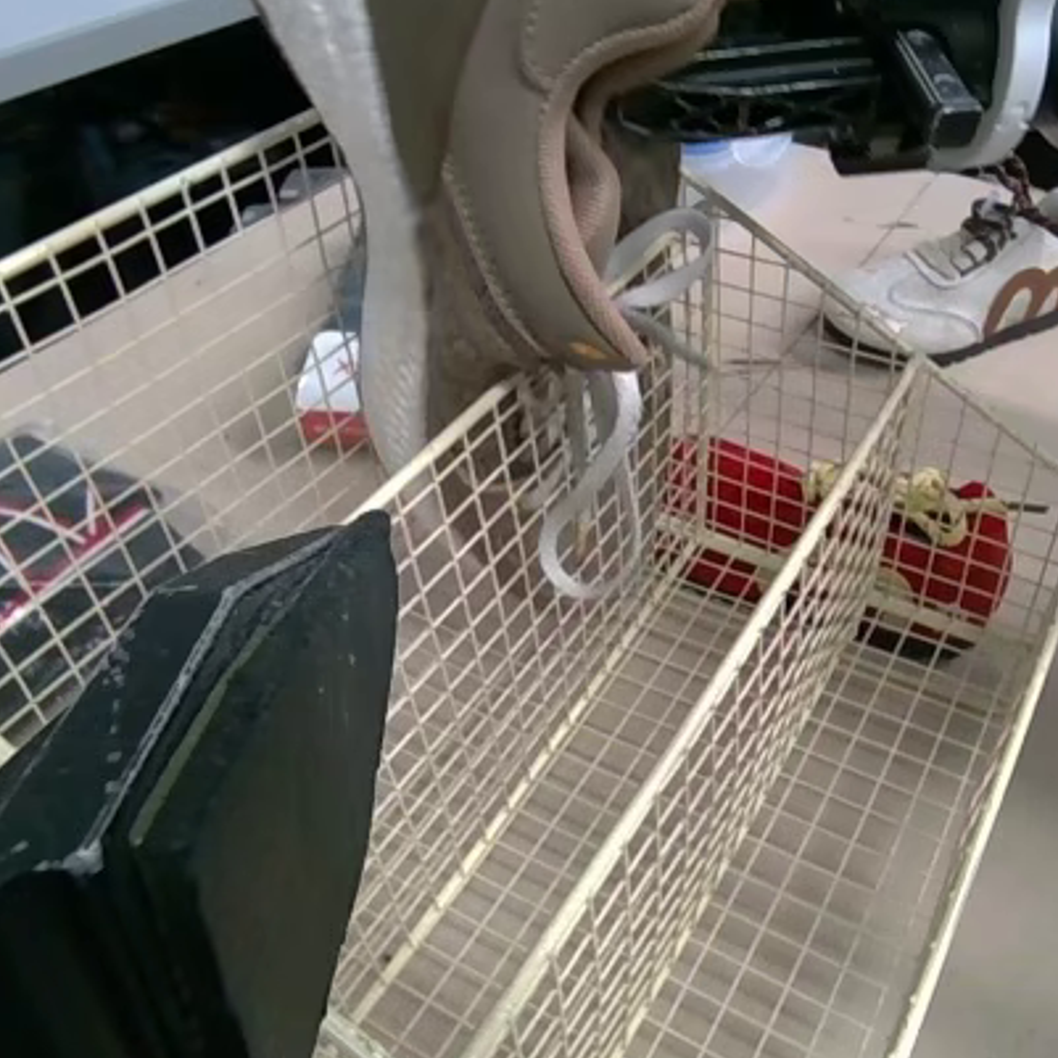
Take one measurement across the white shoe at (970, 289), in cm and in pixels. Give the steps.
Real size ≈ 6.3 cm
Edge pixels: (951, 236), (991, 345)
Apparent size = √((991 - 951)² + (345 - 236)²) = 116 px
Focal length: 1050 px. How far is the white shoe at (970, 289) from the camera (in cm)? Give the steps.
Depth = focal length · real size / apparent size = 1050 · 6.3 / 116 = 57.0 cm
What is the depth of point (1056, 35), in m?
0.261
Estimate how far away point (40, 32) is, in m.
0.722
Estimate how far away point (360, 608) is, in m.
0.088
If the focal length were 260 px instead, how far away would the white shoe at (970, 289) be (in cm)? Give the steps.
Depth = focal length · real size / apparent size = 260 · 6.3 / 116 = 14.1 cm
